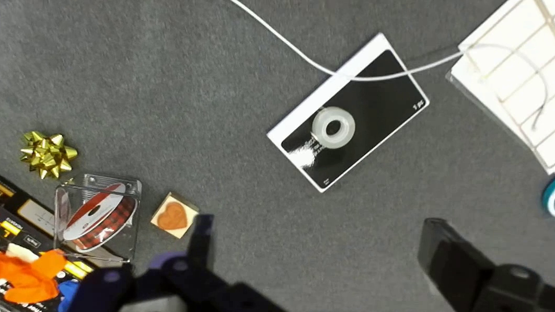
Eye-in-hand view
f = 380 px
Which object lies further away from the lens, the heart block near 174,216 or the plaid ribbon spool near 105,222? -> heart block
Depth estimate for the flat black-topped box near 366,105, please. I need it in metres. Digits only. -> 0.52
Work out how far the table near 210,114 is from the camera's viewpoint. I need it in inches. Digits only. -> 20
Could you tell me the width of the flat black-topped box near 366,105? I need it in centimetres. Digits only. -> 12
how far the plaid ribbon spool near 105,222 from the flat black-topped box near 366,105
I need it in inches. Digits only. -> 14
